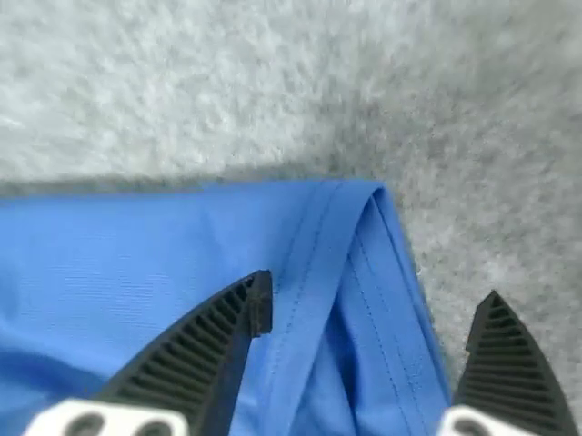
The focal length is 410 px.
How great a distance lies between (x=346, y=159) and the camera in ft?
0.497

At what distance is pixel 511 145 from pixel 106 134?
147 mm

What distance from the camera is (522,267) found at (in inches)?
6.05

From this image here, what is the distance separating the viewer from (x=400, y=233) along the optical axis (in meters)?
0.149

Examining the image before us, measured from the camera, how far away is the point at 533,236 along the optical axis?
15.1cm

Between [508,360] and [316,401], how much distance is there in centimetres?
7.8

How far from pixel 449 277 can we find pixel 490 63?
0.255 ft

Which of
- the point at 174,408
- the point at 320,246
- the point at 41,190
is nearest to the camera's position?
the point at 174,408

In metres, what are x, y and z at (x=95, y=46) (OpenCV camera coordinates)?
(-0.073, -0.061, 0.147)

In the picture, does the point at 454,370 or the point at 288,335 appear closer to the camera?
the point at 288,335

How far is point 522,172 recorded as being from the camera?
146 millimetres

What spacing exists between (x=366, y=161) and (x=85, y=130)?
10.5 centimetres

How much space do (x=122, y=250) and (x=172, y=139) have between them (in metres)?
0.045

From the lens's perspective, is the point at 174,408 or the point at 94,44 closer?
the point at 174,408

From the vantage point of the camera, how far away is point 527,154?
0.145 meters

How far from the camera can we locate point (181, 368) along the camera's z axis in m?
0.089

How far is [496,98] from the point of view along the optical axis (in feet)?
0.466

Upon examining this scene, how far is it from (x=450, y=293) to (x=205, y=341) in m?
0.101

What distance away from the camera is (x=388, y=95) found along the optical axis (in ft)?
0.474

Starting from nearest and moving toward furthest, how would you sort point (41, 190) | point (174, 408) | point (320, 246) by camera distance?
point (174, 408)
point (320, 246)
point (41, 190)

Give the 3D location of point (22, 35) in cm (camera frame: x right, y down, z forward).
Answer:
(-10.0, -6.6, 14.7)

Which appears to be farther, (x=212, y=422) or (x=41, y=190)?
(x=41, y=190)

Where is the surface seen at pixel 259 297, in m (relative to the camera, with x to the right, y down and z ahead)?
(-0.011, 0.023, 0.118)
